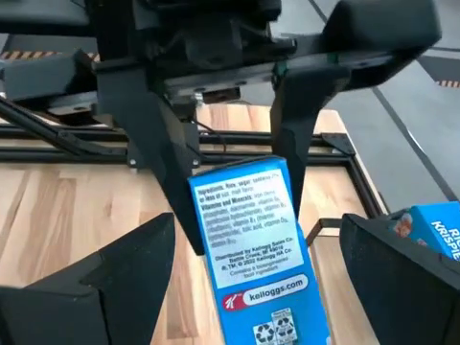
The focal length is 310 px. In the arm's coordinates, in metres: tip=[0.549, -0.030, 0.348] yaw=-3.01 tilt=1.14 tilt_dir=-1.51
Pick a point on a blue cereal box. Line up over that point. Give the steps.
Blue cereal box: pixel (260, 266)
Spot straight below the gripper: (249, 258)
Error right in the picture ≈ 0.005 m
Error up in the picture ≈ -0.002 m
Picture right, in the arm's axes = (cos(yaw), sin(yaw)) = (cos(-3.01), sin(-3.01)) = (-0.991, -0.131)
Picture up, in the arm's axes = (-sin(yaw), cos(yaw)) = (0.131, -0.991)
Move = error right * picture right + error up * picture up = 0.005 * (-0.991, -0.131) + (-0.002) * (0.131, -0.991) = (-0.005, 0.001) m
Target = tip + move = (0.549, -0.030) + (-0.005, 0.001) = (0.544, -0.029) m
Distance to move = sqrt((-0.005)^2 + 0.001^2) = 0.005 m
Lined up before moving (within 0.02 m)? 0.005 < 0.02, so yes
